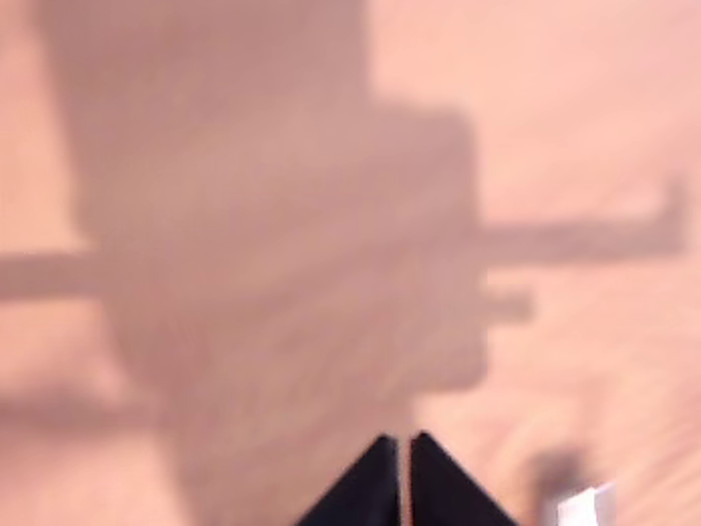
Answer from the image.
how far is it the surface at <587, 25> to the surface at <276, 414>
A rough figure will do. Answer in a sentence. The surface at <276, 414> lies at a distance from the surface at <587, 25> of about 0.13 m.
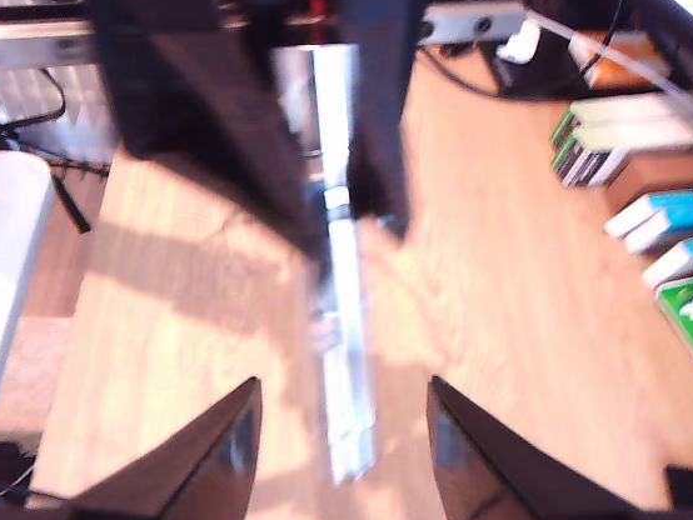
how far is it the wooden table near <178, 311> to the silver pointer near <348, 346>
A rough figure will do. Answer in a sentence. The silver pointer near <348, 346> lies at a distance from the wooden table near <178, 311> of about 0.34 m.
